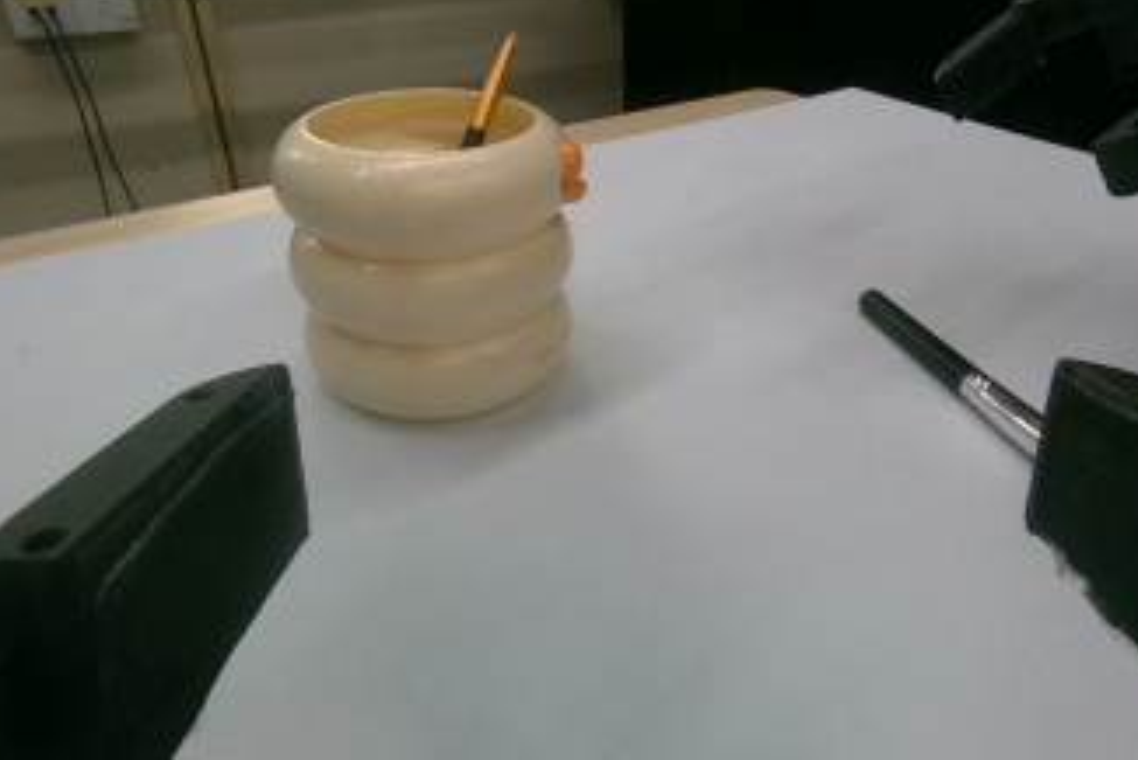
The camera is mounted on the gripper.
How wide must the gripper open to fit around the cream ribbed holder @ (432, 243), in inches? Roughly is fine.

Close to 4 inches.

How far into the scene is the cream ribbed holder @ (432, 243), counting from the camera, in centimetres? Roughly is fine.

Estimated at 23 centimetres.

